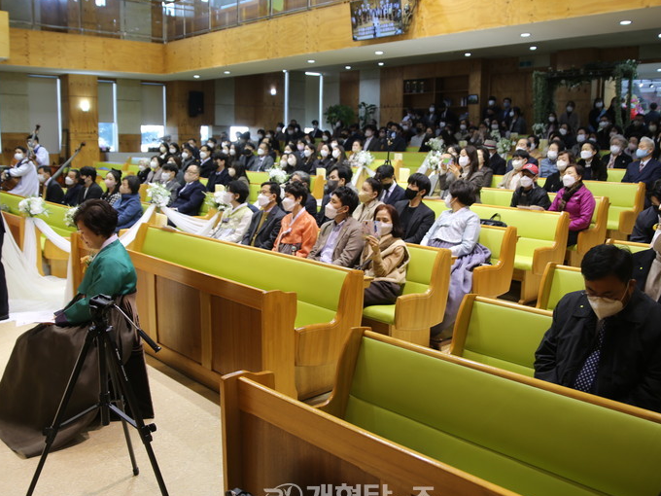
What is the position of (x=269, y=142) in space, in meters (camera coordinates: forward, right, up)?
(13.16, -1.31, 2.29)

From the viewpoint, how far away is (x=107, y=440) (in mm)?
3328

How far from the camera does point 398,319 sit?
13.0ft

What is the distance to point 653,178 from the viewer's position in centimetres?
726

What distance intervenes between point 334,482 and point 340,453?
0.37 feet

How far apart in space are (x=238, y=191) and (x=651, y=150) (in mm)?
5305

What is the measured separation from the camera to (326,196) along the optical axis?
6.77 m

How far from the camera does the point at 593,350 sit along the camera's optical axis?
7.37ft

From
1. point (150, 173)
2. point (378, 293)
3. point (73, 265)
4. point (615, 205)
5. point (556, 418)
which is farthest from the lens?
point (150, 173)

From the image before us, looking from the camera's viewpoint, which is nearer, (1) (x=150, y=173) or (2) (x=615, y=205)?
(2) (x=615, y=205)

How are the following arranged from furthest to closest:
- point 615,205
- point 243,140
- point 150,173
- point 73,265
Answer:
point 243,140
point 150,173
point 615,205
point 73,265

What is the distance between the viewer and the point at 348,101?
18.4m

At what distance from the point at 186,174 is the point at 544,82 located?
9.03m

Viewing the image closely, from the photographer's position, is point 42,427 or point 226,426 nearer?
point 226,426

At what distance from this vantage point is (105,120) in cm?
1711

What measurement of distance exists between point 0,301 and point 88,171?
299 centimetres

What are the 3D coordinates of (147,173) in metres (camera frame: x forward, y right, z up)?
(11.42, -3.44, 1.40)

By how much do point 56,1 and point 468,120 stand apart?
9756mm

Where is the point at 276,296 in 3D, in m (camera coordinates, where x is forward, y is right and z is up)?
(3.30, -0.29, -0.26)

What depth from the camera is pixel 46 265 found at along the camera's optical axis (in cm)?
709

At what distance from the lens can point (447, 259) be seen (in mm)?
4228

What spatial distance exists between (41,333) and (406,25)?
7.85 m

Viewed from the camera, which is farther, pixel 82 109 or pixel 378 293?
pixel 82 109
